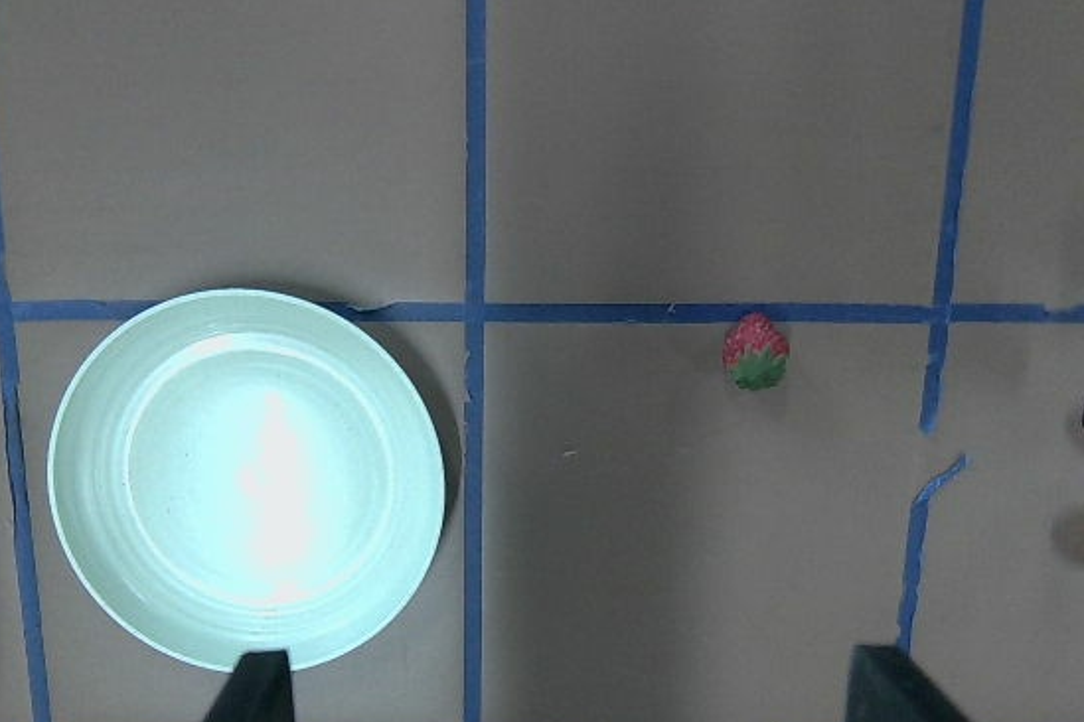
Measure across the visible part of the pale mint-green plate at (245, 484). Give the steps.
Physical size ≈ 19.3 cm
Opposite edges: (50, 488), (441, 470)
Size in pixels = √((441 - 50)² + (488 - 470)²) = 391 px
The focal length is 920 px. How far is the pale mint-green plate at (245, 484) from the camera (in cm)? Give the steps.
Depth = focal length × physical size / size in pixels = 920 × 19.3 / 391 = 45.4 cm
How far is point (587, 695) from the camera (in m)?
0.508
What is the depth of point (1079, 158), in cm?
45.3
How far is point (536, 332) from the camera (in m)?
0.466
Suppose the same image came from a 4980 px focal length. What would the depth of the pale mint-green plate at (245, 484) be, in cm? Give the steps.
Depth = focal length × physical size / size in pixels = 4980 × 19.3 / 391 = 245.8 cm
